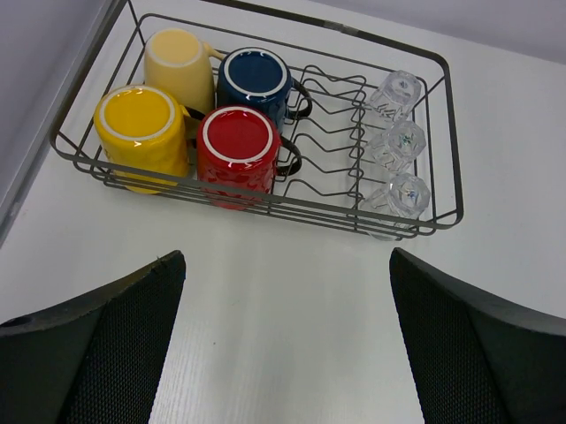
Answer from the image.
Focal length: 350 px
How far apart are the jaw tips and the blue mug at x=256, y=79 (m)? Digits only. 0.287
How far across, left or right, is the dish rack at x=323, y=194 from the jaws (m)? Digits only. Count right as positive. 0.049
how far forward along the approach axis is the red mug at x=239, y=140 relative to the finger tips
I need it in m. Digits only. 0.193
How far does the TCP still need to travel forward to reach the level of the dish rack at x=323, y=194 (m)? Digits only. 0.230
How much do the fingers need to go left or right to get in line with the red mug at x=239, y=140 (m)? Digits only. Positive means right. -0.046
Is the bright yellow mug at x=138, y=118 on the gripper's right or left side? left
